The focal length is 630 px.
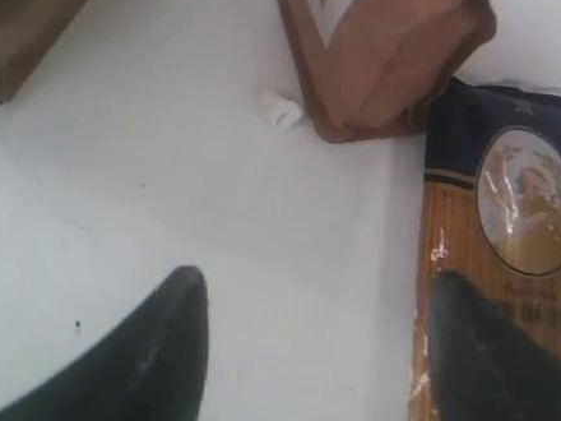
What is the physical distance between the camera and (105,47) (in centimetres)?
33.3

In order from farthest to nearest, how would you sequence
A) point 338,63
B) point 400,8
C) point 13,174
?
point 13,174 > point 338,63 > point 400,8

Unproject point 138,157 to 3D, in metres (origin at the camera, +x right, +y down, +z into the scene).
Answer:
(-0.070, -0.026, 0.315)

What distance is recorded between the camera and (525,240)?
0.294 m

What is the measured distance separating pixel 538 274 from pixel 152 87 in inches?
8.37

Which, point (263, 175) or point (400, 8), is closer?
point (400, 8)

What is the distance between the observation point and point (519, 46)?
0.365 metres

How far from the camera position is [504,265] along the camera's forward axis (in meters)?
0.292

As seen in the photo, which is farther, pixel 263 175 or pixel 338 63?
pixel 263 175

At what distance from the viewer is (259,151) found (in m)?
0.324

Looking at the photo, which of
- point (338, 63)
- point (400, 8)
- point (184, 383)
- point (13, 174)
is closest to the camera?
point (184, 383)

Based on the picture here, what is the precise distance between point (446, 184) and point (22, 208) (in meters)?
0.200

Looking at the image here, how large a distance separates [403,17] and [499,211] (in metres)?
0.122

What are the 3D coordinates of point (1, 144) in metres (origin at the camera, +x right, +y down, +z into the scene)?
(-0.133, -0.032, 0.310)

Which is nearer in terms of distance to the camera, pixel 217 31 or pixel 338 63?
pixel 338 63

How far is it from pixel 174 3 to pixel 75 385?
11.83 inches

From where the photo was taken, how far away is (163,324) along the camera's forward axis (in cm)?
9.6

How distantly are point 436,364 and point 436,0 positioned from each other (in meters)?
0.136

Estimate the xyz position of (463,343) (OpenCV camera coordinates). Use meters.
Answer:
(0.028, 0.020, 0.098)

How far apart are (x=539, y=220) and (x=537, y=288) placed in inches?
1.28

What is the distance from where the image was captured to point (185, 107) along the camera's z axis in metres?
0.327

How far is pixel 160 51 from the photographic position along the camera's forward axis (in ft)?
1.102

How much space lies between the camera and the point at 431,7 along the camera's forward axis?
0.207 meters
